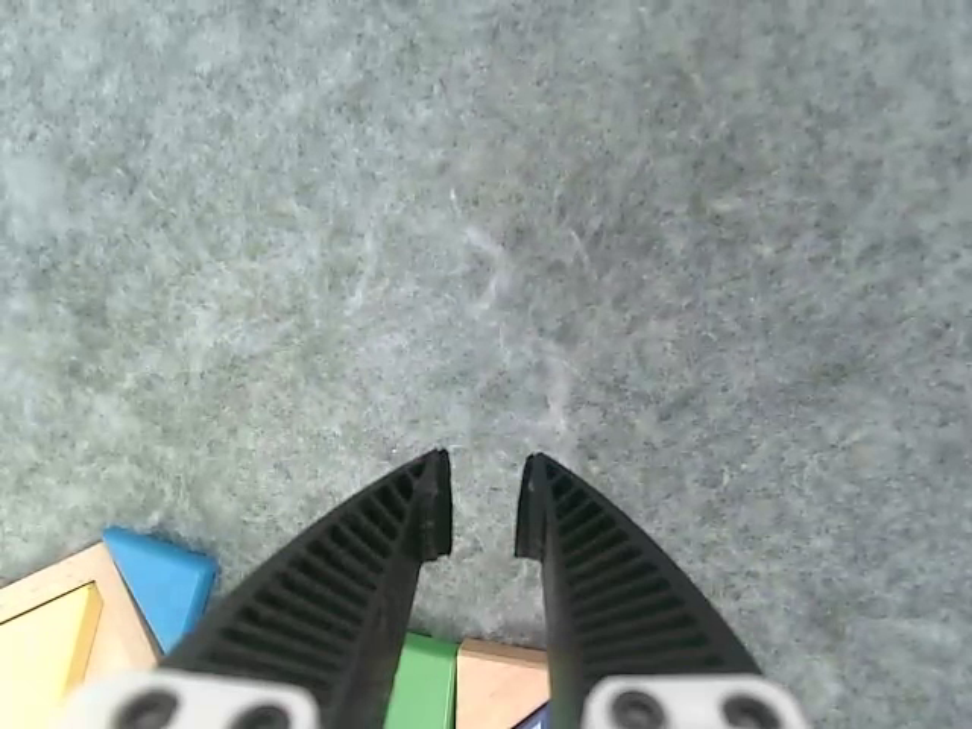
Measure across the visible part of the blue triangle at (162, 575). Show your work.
Actual span ≈ 2.5 cm
Edge pixels: (132, 593), (202, 554)
Apparent span = √((202 - 132)² + (593 - 554)²) = 80 px
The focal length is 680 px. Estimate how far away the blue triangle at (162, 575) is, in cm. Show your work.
Distance = focal length × actual span / apparent span = 680 × 2.5 / 80 = 21.2 cm
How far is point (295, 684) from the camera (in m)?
0.079
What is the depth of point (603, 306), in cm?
18.1
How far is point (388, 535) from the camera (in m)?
0.110
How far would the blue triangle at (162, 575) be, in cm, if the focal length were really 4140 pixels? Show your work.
Distance = focal length × actual span / apparent span = 4140 × 2.5 / 80 = 129.4 cm
